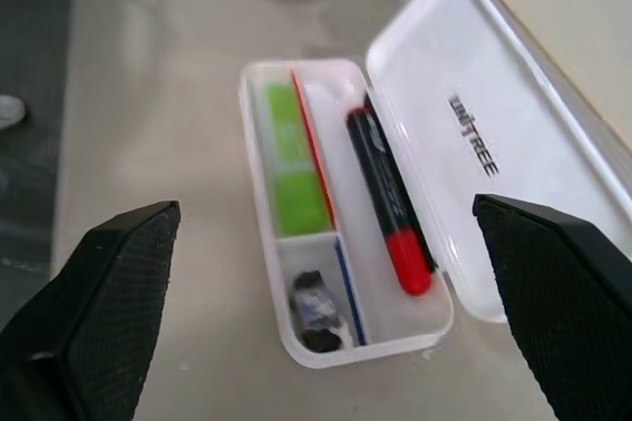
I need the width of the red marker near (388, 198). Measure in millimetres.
16 mm
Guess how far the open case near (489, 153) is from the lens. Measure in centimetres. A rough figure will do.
23 cm
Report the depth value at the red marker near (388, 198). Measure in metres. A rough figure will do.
0.26 m
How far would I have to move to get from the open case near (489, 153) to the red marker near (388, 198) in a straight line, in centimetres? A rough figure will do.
6 cm
